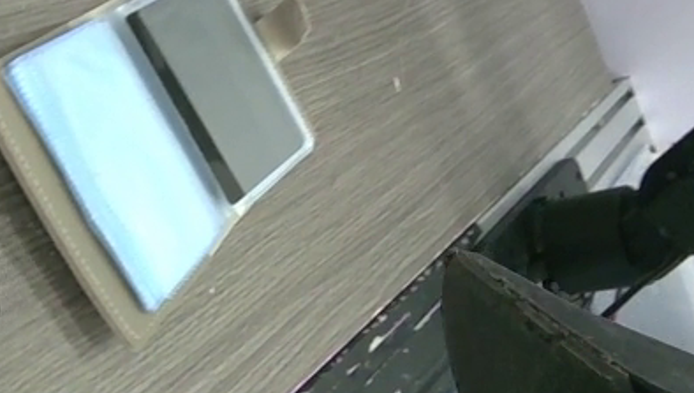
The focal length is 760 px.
Input: Quick one: depth of pixel column 435, row 200? Round it. Reply in plain English.
Output: About 0.45 meters.
Input: Let me know whether pixel column 691, row 154 is farther from the camera than 0.3 meters. Return a boolean.
Output: True
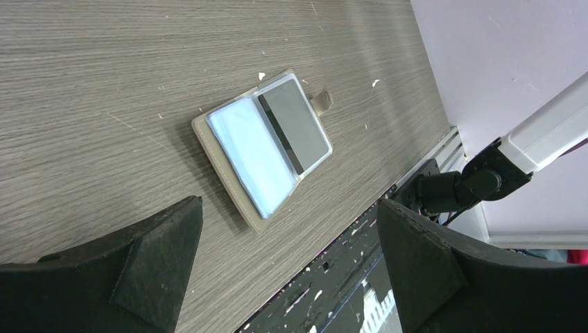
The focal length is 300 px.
Input: Quick one: depth of pixel column 460, row 48? Round it. Reply in plain English.
Output: About 0.64 meters.
Input: Let me know whether pixel column 344, row 308 is farther from the camera than 0.7 meters. Return a boolean.
Output: False
